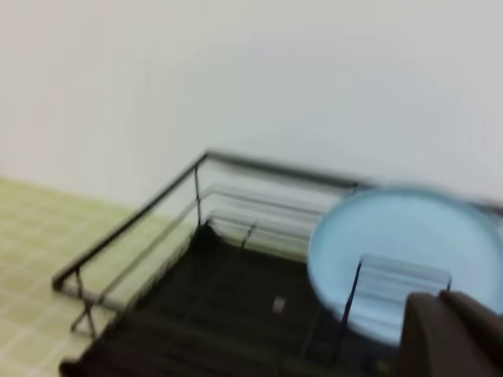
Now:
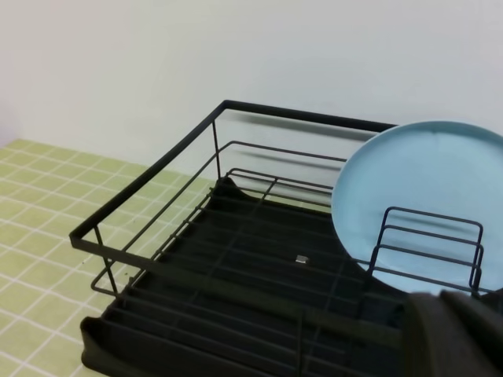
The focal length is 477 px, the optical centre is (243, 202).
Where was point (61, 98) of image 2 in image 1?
[48, 140]
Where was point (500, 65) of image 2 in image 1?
[464, 133]
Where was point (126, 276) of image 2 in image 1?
[105, 318]
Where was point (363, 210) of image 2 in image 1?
[338, 261]
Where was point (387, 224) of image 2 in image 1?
[360, 275]
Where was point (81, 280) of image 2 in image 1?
[60, 320]
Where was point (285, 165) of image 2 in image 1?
[264, 214]
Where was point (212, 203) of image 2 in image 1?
[192, 249]
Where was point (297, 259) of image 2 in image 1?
[274, 306]
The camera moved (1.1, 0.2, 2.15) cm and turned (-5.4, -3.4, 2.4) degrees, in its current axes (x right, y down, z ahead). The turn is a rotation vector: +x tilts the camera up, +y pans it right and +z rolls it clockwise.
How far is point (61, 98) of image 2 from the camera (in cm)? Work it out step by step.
In image 1: (48, 140)
Lens distortion: small
Without the rotation = (48, 140) rotated by (5.4, 3.4, -2.4) degrees = (74, 103)
Parallax in x = 74 - 61 = 13 px
Pixels from centre = 74 - 243 = -169 px
Depth = (focal length * move right - pixels from centre * move ahead) / parallax = (477 * 1.1 - (-169) * 2.15) / 13 = (524.7 - (-363.35)) / 13 = 888.05 / 13 = 68.3 cm
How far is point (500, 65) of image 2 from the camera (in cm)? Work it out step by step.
In image 1: (464, 133)
Lens distortion: small
Without the rotation = (464, 133) rotated by (5.4, 3.4, -2.4) degrees = (500, 73)
Parallax in y = 73 - 65 = 8 px, too small to triangulate
Depth ≈ 45.0 cm
